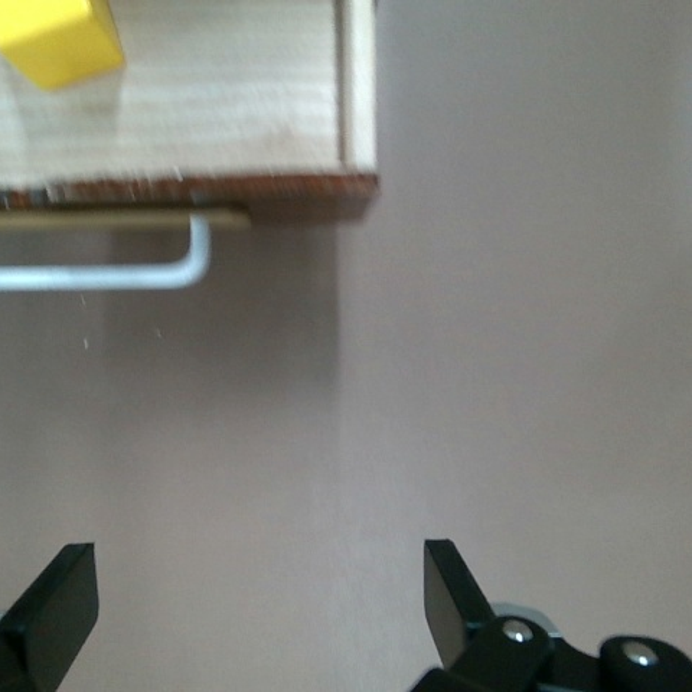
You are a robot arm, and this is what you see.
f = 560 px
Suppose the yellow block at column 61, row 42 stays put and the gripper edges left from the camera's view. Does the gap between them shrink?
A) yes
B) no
A) yes
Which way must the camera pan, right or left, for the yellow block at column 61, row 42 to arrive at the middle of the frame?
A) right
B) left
B) left
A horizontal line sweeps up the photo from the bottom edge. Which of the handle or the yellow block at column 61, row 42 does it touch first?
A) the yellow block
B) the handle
B) the handle
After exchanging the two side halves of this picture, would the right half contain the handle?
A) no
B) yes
B) yes
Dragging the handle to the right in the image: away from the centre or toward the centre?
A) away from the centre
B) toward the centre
B) toward the centre
